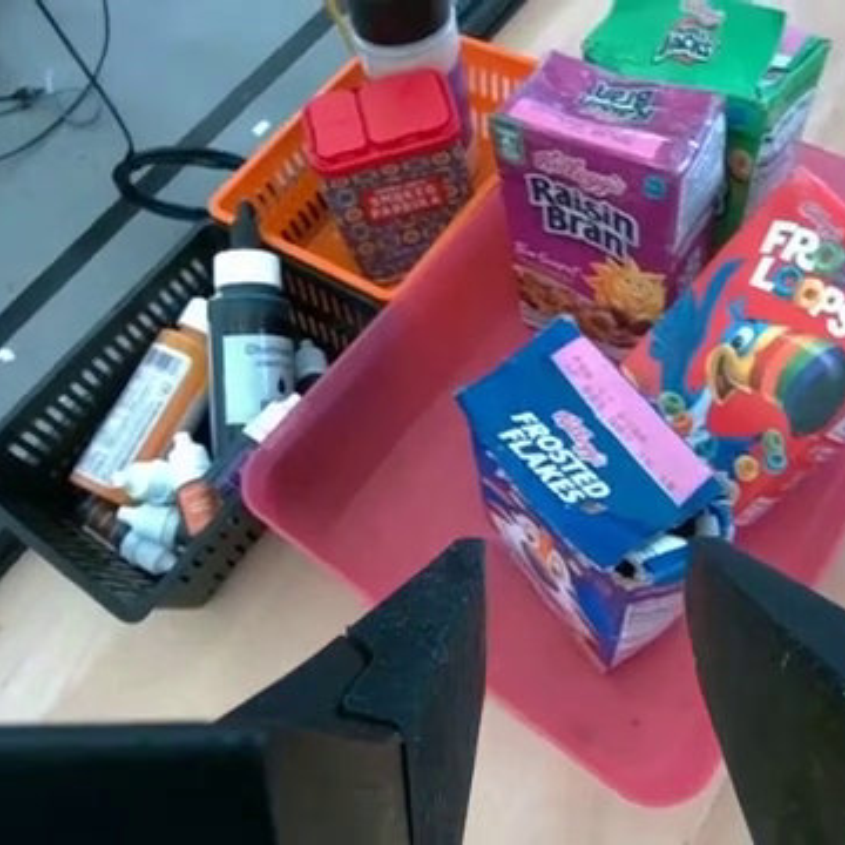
Operator: Would you say the pink tray located at [388, 491] is left or right of the gripper?
1) left 2) right
Robot: 1)
Operator: Tell me the distance between the camera and the pink tray located at [388, 491].
1) 33.2 centimeters 2) 68.0 centimeters 3) 139.3 centimeters 4) 285.5 centimeters
Robot: 1)
